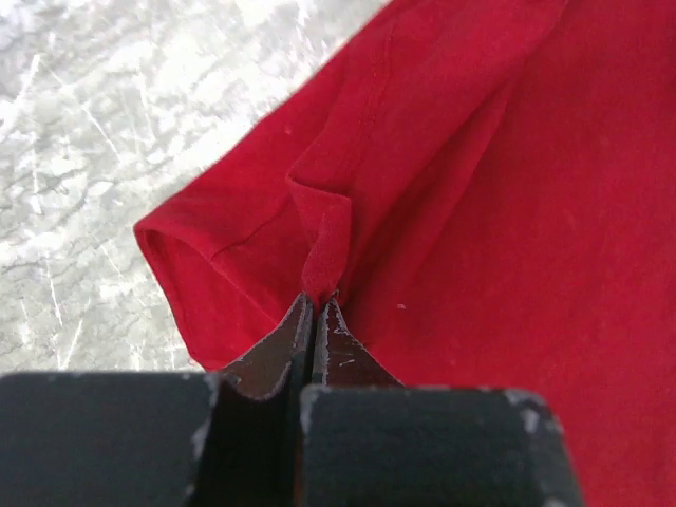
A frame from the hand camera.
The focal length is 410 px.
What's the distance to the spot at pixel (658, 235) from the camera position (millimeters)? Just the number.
219
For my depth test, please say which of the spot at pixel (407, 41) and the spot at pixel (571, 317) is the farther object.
spot at pixel (571, 317)
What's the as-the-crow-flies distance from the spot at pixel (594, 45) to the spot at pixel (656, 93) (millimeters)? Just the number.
41
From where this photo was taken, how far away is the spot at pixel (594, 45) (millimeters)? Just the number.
200
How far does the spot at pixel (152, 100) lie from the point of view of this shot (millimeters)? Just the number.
226
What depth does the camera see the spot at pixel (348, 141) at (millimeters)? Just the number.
198
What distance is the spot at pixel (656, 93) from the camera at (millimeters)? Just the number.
205
